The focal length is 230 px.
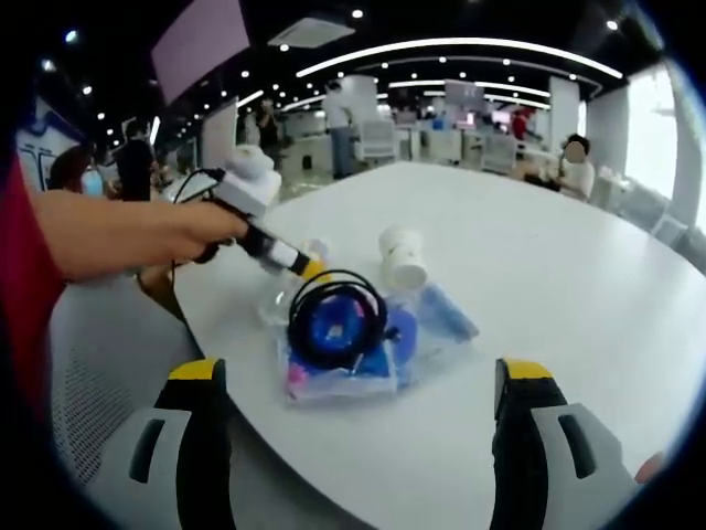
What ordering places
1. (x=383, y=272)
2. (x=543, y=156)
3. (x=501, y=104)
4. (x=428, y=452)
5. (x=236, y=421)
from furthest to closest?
(x=501, y=104)
(x=543, y=156)
(x=383, y=272)
(x=236, y=421)
(x=428, y=452)

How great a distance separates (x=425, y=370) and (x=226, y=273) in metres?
0.387

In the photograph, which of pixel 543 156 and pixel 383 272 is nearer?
pixel 383 272

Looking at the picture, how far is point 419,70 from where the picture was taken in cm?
424.0

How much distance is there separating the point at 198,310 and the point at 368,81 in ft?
20.602

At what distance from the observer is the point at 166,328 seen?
0.251 metres

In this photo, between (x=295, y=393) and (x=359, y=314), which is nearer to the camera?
(x=295, y=393)

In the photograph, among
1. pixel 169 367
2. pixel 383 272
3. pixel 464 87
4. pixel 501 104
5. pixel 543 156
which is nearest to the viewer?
pixel 169 367

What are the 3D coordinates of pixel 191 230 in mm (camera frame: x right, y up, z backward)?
(-170, 31, -194)

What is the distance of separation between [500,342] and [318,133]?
5.671m

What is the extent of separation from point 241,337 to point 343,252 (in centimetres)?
23.6

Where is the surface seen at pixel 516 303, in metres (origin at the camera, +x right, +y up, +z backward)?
(0.229, -0.061, -0.278)

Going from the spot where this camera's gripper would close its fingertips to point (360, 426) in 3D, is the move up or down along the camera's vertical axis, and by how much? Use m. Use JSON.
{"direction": "down", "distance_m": 0.096}

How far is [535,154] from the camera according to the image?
2.015 meters

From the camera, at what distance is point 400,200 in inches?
25.36

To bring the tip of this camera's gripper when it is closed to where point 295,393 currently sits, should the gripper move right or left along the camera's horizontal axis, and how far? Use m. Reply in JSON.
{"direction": "left", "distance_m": 0.069}

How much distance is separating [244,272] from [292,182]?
159.68 inches

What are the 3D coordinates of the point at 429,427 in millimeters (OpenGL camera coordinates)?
(65, -151, -165)

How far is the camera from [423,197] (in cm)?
66.2

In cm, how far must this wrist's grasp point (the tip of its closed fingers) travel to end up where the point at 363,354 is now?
8.3

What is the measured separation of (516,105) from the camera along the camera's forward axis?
375.8cm

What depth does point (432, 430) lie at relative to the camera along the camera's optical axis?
0.163 meters

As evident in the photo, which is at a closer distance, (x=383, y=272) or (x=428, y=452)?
(x=428, y=452)

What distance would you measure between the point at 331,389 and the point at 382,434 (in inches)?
2.50

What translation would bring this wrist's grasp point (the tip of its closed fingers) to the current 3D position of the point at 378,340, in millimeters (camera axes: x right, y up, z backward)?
(9, -19, -83)

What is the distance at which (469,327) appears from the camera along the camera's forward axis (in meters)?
0.227

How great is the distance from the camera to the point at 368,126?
268.7 centimetres
